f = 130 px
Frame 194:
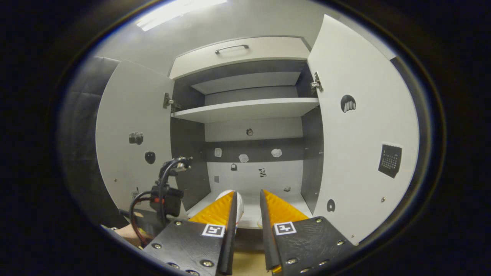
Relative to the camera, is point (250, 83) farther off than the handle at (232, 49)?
Yes
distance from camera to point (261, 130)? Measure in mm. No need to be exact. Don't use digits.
Six hundred twenty-nine millimetres
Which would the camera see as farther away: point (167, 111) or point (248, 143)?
Point (248, 143)
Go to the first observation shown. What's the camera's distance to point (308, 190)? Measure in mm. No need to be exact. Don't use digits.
Four hundred forty-nine millimetres
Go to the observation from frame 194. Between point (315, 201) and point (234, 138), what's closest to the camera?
Point (315, 201)
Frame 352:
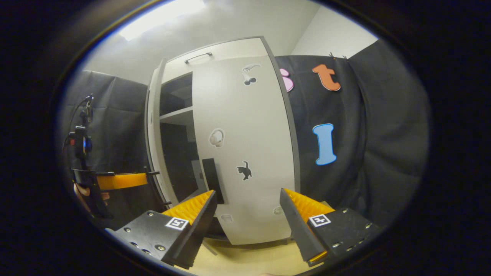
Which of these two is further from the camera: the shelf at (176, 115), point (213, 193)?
The shelf at (176, 115)
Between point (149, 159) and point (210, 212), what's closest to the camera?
Point (210, 212)
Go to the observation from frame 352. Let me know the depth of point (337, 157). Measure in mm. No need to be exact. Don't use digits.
Seven hundred seventeen millimetres
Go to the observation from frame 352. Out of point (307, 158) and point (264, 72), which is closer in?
Point (264, 72)
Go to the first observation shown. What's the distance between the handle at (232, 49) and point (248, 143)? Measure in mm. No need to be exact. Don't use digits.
Five hundred one millimetres
